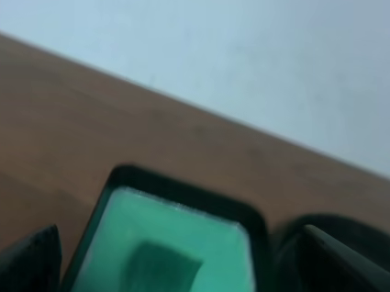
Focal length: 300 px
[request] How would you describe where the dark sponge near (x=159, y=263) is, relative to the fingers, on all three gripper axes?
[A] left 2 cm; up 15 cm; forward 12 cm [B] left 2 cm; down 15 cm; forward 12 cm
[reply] [B] left 2 cm; down 15 cm; forward 12 cm
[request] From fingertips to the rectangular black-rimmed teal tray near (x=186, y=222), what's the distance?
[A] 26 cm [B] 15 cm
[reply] [A] 26 cm
